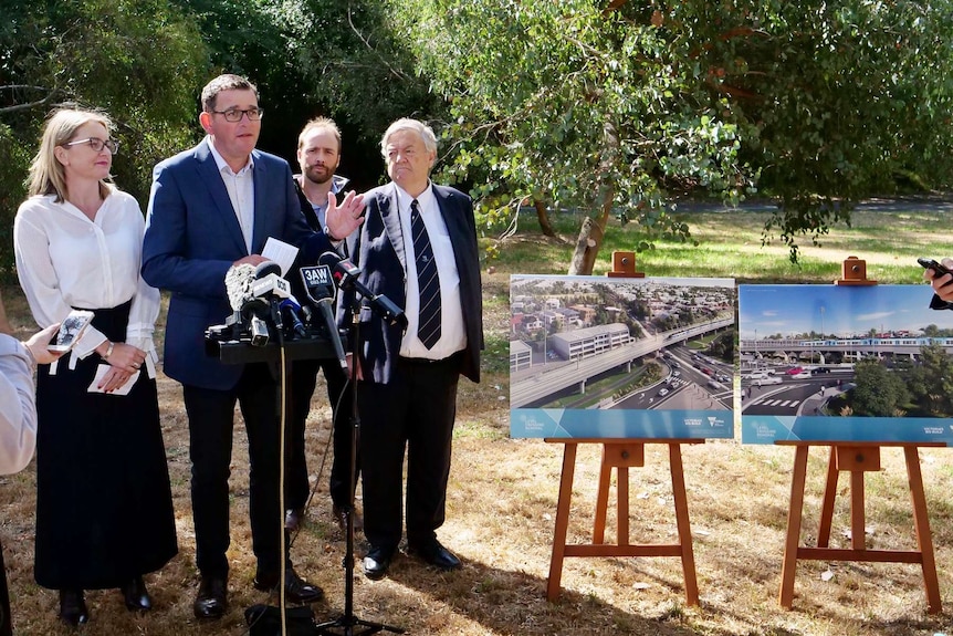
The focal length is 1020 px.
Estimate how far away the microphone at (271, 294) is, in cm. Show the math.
Edges: (265, 261), (280, 323)
Actual size parallel to the image plane ≈ 19.0 cm
Size in pixels = √((280 − 265)² + (323 − 261)²) = 64 px
Depth = focal length × actual size ÷ size in pixels = 1020 × 19.0 ÷ 64 = 302.8 cm
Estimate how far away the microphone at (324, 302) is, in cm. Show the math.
Edges: (311, 266), (345, 370)
Actual size parallel to the image plane ≈ 34.2 cm
Size in pixels = √((345 − 311)² + (370 − 266)²) = 109 px
Depth = focal length × actual size ÷ size in pixels = 1020 × 34.2 ÷ 109 = 320.0 cm
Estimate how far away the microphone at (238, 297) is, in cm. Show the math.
Edges: (251, 264), (253, 343)
Actual size parallel to the image plane ≈ 23.9 cm
Size in pixels = √((253 − 251)² + (343 − 264)²) = 79 px
Depth = focal length × actual size ÷ size in pixels = 1020 × 23.9 ÷ 79 = 308.6 cm
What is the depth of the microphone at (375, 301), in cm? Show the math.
Edges: (323, 253), (403, 328)
Actual size parallel to the image plane ≈ 35.6 cm
Size in pixels = √((403 − 323)² + (328 − 253)²) = 110 px
Depth = focal length × actual size ÷ size in pixels = 1020 × 35.6 ÷ 110 = 330.1 cm
